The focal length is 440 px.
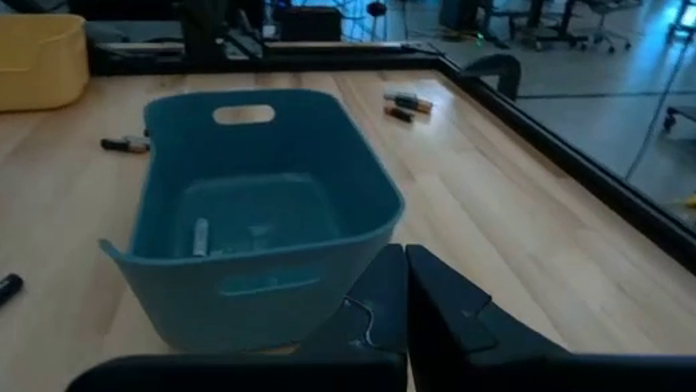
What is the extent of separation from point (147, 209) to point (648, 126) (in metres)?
3.266

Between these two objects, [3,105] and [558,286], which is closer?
[558,286]

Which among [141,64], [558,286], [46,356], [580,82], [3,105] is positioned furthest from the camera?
[580,82]

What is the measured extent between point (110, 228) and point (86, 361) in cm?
12.0

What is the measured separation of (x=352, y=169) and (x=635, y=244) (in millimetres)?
228

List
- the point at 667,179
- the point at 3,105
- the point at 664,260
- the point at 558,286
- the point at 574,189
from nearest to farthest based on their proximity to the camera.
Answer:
1. the point at 558,286
2. the point at 664,260
3. the point at 574,189
4. the point at 3,105
5. the point at 667,179

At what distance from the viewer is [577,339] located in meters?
0.253

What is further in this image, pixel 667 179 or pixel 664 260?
pixel 667 179

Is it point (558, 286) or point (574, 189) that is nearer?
point (558, 286)

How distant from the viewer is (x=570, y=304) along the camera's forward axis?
0.908 ft

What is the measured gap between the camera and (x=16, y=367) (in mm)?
225

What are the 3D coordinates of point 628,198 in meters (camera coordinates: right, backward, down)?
(0.237, -0.361, 0.002)

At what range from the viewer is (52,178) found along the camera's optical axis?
380 mm

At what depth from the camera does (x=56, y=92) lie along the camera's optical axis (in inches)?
19.32

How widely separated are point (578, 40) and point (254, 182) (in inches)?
192.68

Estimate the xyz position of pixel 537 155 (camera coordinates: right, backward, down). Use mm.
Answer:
(201, -456, -43)

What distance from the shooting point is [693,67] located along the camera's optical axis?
12.103 feet

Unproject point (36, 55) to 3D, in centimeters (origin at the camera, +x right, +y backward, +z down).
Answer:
(-32.6, -45.9, -14.8)

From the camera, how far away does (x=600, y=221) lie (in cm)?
35.8

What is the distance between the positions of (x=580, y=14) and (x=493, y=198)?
17.496 feet

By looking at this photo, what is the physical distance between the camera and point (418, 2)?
513.3cm

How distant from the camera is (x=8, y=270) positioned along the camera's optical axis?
282mm

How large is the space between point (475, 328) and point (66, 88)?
568mm
